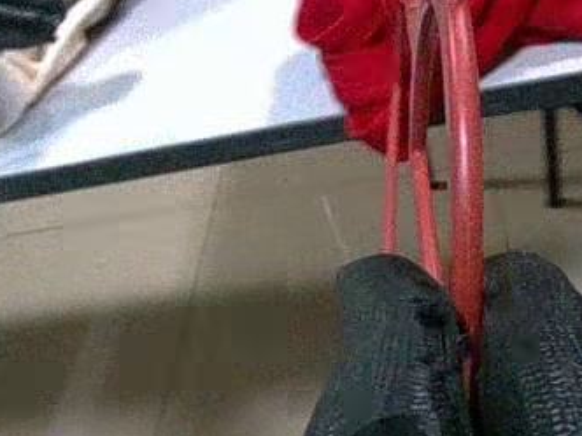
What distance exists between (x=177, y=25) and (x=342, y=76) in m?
0.146

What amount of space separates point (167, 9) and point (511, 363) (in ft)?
1.339

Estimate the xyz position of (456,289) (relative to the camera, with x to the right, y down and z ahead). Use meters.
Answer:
(0.019, 0.008, 0.080)

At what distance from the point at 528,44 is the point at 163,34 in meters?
0.208

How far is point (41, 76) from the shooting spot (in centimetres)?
40.8

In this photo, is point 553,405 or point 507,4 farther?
point 507,4

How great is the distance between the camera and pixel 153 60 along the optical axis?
39.4 cm

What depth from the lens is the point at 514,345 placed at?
0.069 meters

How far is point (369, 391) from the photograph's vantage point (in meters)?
0.064

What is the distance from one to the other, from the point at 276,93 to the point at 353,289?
0.268m

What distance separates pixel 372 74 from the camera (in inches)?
12.01

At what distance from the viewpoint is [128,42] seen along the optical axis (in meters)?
0.418

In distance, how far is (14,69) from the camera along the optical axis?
40.8 cm

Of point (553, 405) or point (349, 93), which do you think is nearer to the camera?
point (553, 405)

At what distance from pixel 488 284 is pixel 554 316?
0.038 feet

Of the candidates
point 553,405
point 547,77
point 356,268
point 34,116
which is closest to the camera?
point 553,405

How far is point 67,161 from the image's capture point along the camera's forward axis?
344 mm

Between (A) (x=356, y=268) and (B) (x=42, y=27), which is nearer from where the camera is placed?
(A) (x=356, y=268)

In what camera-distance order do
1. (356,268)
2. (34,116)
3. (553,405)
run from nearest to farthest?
(553,405) < (356,268) < (34,116)

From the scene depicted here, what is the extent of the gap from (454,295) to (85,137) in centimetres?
30.1

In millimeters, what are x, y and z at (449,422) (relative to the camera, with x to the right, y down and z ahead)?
(14, 18, 60)

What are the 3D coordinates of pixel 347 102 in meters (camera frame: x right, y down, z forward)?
(0.025, -0.051, 0.311)

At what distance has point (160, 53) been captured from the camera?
397mm
